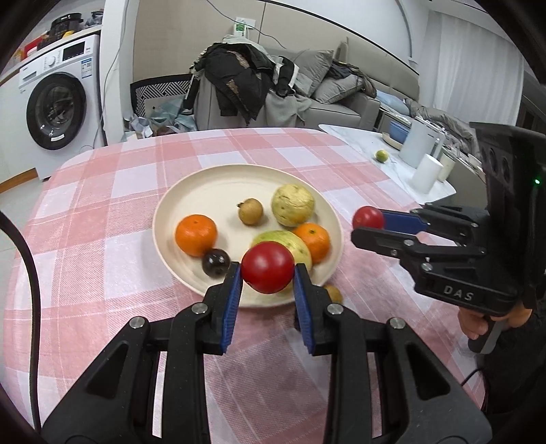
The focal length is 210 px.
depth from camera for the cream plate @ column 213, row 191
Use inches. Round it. The depth is 10 inches.
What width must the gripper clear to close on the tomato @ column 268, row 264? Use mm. I'd put it at 30 millimetres.
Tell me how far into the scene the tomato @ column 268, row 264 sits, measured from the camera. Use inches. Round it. I'd say 4 inches.
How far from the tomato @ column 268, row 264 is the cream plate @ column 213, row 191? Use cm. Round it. They're about 17 centimetres apart.
